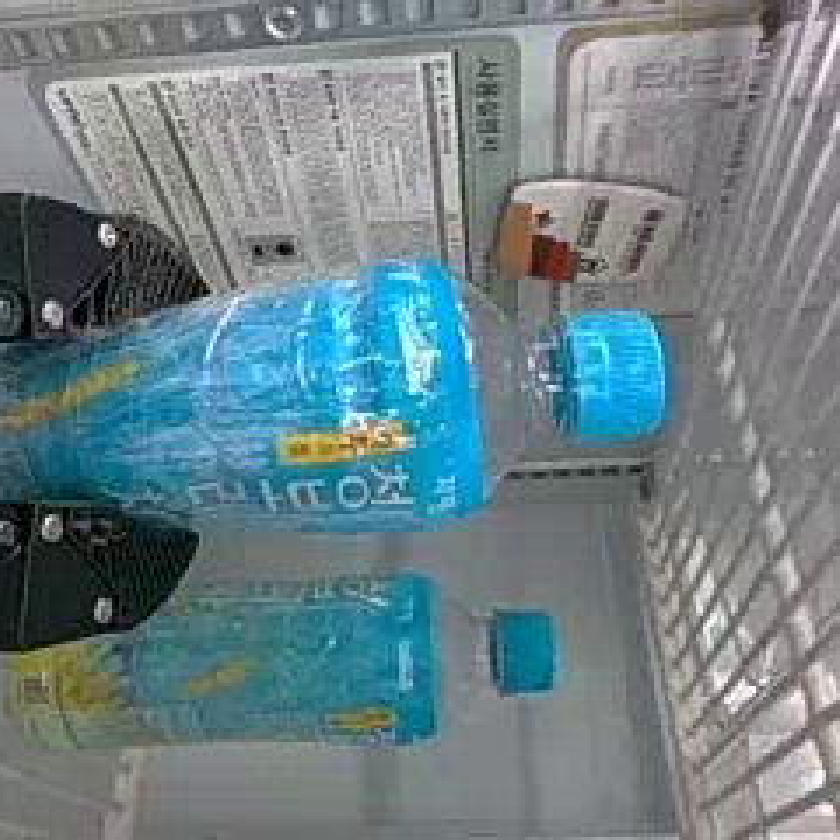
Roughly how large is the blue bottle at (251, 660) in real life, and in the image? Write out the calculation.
Actual size ≈ 20.2 cm
Edge pixels: (8, 664), (554, 657)
Apparent size = √((554 - 8)² + (664 - 657)²) = 546 px
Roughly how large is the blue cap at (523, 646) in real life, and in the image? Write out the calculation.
Actual size ≈ 2.9 cm
Edge pixels: (523, 610), (523, 691)
Apparent size = 691 - 610 = 81 px
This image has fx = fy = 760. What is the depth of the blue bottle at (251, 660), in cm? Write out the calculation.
Distance from the camera = focal length · actual size / apparent size = 760 · 20.2 / 546 = 28.1 cm
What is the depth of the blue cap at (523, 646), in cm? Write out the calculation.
Distance from the camera = focal length · actual size / apparent size = 760 · 2.9 / 81 = 27.2 cm
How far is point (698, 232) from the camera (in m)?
0.305
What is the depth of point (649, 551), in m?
0.436
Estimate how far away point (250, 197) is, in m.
0.292
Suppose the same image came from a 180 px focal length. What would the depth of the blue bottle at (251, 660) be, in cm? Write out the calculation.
Distance from the camera = focal length · actual size / apparent size = 180 · 20.2 / 546 = 6.7 cm
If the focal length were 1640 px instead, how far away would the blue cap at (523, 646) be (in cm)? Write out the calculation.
Distance from the camera = focal length · actual size / apparent size = 1640 · 2.9 / 81 = 58.7 cm
